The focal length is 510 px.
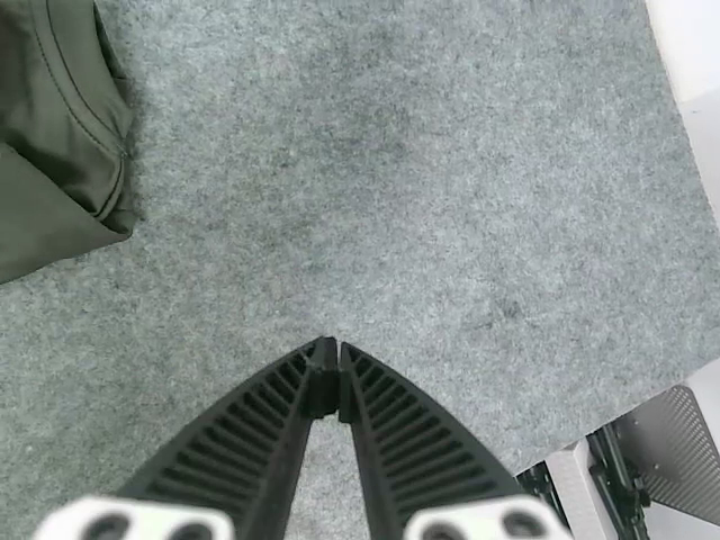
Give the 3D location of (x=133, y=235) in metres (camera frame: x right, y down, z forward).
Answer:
(-0.126, -0.019, 0.270)

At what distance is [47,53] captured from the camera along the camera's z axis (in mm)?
242

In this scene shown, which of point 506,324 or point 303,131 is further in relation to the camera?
point 506,324

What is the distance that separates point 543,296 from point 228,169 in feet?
0.728

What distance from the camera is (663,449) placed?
1012 mm

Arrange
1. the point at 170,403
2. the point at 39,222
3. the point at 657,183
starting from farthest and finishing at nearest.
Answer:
the point at 657,183 → the point at 170,403 → the point at 39,222

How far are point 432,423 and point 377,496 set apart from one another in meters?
0.020

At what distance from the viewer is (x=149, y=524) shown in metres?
0.071

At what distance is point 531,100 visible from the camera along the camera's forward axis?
352 mm

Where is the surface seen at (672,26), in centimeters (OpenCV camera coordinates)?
(22.4, -18.2, 37.7)

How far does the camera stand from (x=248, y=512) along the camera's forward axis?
79 mm

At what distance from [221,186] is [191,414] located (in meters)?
0.126

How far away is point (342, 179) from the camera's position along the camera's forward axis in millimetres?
308

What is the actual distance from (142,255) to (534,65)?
0.932 feet

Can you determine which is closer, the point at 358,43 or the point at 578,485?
the point at 358,43

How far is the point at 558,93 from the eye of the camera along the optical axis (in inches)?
14.14

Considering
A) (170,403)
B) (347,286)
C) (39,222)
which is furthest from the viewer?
(347,286)

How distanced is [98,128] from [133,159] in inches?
0.94

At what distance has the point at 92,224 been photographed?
245 millimetres

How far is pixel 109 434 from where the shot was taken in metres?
0.259

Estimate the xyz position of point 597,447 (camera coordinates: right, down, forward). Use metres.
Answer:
(0.494, 0.384, 1.108)

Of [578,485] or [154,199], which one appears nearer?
[154,199]

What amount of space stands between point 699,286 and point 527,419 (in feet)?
0.593
